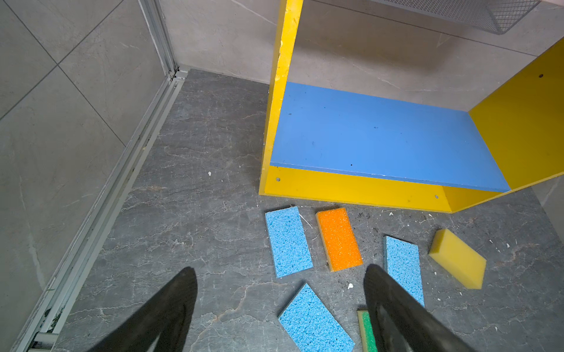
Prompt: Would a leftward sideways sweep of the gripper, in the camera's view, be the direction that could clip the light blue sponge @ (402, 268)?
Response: no

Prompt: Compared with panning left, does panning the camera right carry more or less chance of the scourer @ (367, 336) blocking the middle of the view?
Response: more

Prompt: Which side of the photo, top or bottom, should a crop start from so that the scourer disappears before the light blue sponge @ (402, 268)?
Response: bottom

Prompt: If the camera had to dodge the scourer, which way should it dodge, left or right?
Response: left

